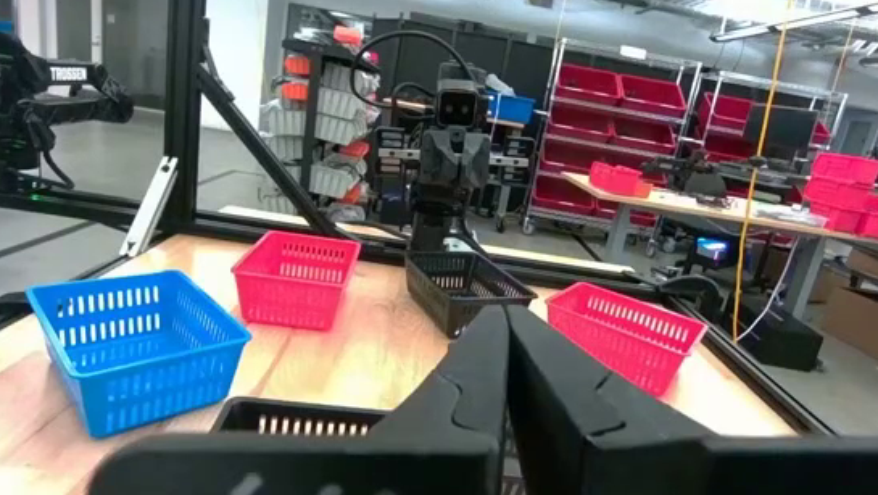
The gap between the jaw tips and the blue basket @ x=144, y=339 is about 44 centimetres.
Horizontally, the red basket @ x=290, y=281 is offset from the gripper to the left.
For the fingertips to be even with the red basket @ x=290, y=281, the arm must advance 35 centimetres.
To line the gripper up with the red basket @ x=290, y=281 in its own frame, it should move 16 centimetres to the left and 16 centimetres down.
